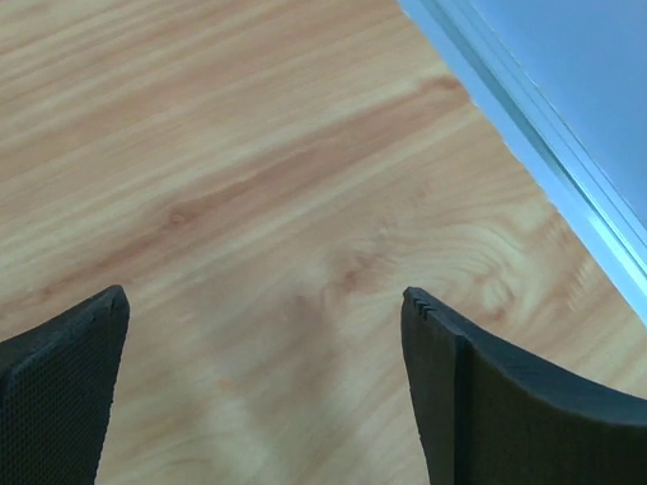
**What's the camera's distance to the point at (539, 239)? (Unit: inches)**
About 9.7 inches

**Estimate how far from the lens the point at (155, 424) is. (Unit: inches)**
About 7.3 inches

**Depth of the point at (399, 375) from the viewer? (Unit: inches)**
About 8.3 inches

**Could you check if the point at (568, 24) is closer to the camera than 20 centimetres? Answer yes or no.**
No

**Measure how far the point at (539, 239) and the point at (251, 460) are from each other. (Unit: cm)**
About 15.3 centimetres

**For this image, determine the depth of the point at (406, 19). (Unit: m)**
About 0.265 metres

